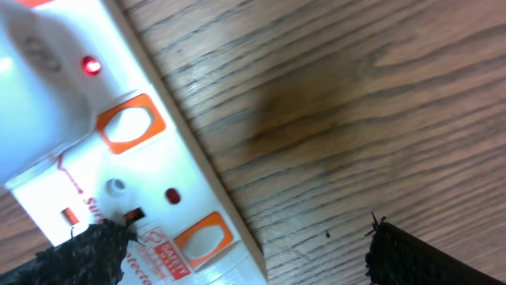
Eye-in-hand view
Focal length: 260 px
Q: How much more forward travel do the fingers need to be level with the glowing red light near <92, 66>?
A: around 18 mm
Q: Relative to the hand, does the glowing red light near <92, 66> fall on the left or right?
A: left
Q: how about the glowing red light near <92, 66>, up or down from the gripper's centerline in the gripper cam?
A: up
